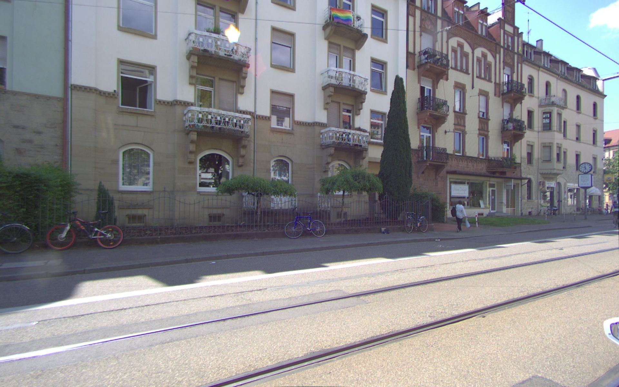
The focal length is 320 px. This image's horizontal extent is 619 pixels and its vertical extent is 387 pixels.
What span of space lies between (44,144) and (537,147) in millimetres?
40525

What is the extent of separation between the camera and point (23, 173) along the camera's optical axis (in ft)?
26.3

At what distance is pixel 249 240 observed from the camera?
10341mm

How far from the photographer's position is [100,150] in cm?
1387

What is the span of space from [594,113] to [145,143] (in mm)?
53423

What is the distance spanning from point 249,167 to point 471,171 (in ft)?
62.9

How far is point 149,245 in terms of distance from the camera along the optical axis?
28.9ft

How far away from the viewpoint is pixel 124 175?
1479cm

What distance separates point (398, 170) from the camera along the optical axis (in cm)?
1541

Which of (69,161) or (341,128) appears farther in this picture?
(341,128)

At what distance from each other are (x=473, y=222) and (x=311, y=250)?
14083 mm

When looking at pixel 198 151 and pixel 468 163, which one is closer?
pixel 198 151

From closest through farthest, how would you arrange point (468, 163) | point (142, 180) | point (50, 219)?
1. point (50, 219)
2. point (142, 180)
3. point (468, 163)

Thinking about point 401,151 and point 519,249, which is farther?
point 401,151

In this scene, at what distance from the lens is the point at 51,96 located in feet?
42.4

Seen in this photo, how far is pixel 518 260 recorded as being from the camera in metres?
7.99

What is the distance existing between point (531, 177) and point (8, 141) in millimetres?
40629

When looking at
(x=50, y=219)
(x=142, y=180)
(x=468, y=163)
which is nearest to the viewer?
(x=50, y=219)

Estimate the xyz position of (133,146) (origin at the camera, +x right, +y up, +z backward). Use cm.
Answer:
(-849, 227, -1512)

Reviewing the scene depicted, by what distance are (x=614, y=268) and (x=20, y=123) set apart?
63.9ft

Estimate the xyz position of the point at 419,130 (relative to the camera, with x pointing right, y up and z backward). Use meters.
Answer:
(8.40, 4.87, -24.70)

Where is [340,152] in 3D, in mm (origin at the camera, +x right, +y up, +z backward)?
(1842, 2638, -20069)

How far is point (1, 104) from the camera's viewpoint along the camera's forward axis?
12148mm
